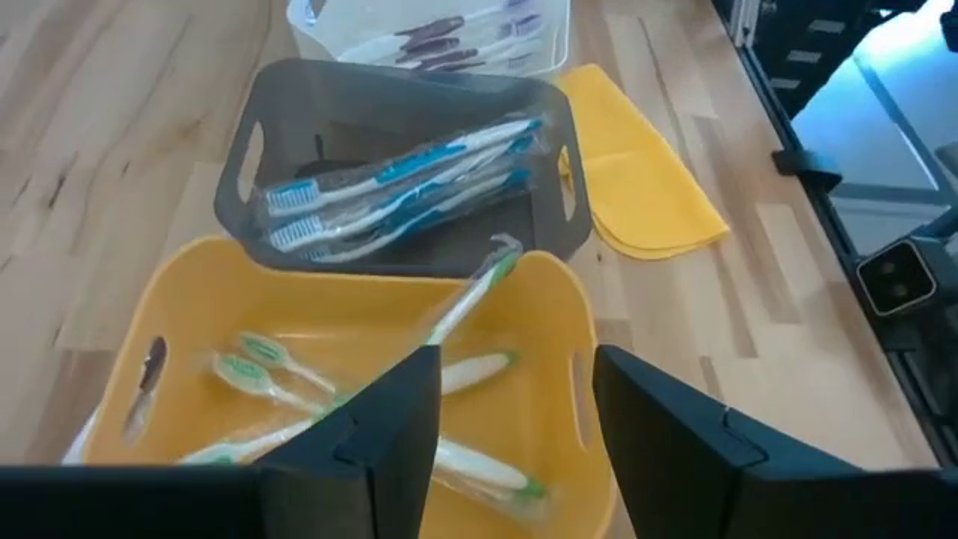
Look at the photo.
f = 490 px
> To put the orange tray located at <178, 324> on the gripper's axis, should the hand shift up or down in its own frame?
Down.
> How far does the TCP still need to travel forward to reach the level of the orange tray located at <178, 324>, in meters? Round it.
0.11 m.
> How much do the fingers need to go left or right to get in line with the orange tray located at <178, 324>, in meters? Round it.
0.16 m left.
